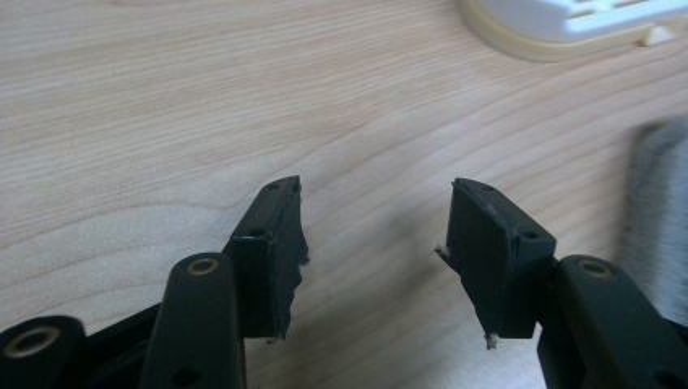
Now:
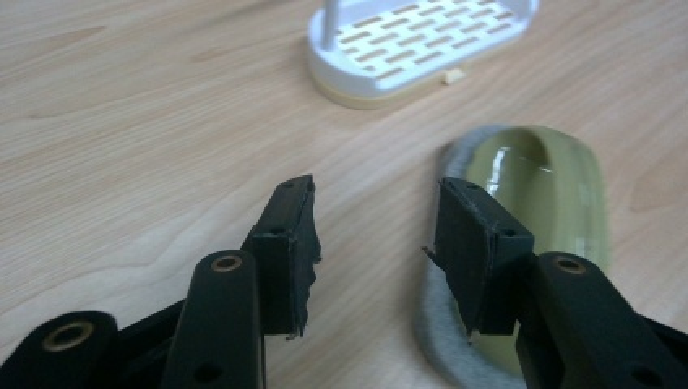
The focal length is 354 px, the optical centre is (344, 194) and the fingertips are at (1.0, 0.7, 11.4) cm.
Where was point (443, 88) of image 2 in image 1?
[640, 50]
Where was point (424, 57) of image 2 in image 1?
[626, 2]
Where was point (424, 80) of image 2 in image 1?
[622, 31]
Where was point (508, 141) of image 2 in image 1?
out of view
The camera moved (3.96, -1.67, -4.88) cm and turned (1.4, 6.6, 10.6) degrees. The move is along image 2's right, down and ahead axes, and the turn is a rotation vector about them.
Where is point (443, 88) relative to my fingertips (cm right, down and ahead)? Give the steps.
Same point in image 1: (640, 50)
Lens distortion: small
Without the rotation = (640, 50) rotated by (-1.4, -6.6, -10.6) degrees = (547, 27)
Parallax in x = 547 - 443 = 104 px
Pixels from centre = 547 - 344 = 203 px
Depth = (focal length * move right - pixels from centre * move ahead) / parallax = (354 * 3.96 - 203 * (-4.88)) / 104 = (1401.84 - (-990.64)) / 104 = 2392.48 / 104 = 23.0 cm
Right of the camera = (x - centre x) * depth / focal length = (443 - 344) * 23.0 / 354 = 6.4 cm
Down from the camera = (y - centre y) * depth / focal length = (88 - 194) * 23.0 / 354 = -6.9 cm
Offset = (right, down, depth) - fingertips = (6.4, -6.9, 23.0) - (1.0, 0.7, 11.4) = (5.4, -7.6, 11.6) cm
Between the fingers? no
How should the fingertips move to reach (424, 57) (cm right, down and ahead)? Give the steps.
Same point in image 1: (626, 2)
Lens distortion: small
Without the rotation = (626, 2) rotated by (-1.4, -6.6, -10.6) degrees = (527, -14)
Parallax in x = 527 - 424 = 103 px
Pixels from centre = 527 - 344 = 183 px
Depth = (focal length * move right - pixels from centre * move ahead) / parallax = (354 * 3.96 - 183 * (-4.88)) / 103 = (1401.84 - (-893.04)) / 103 = 2294.88 / 103 = 22.3 cm
Right of the camera = (x - centre x) * depth / focal length = (424 - 344) * 22.3 / 354 = 5.0 cm
Down from the camera = (y - centre y) * depth / focal length = (57 - 194) * 22.3 / 354 = -8.6 cm
Offset = (right, down, depth) - fingertips = (5.0, -8.6, 22.3) - (1.0, 0.7, 11.4) = (4.0, -9.3, 10.9) cm
Between the fingers? no
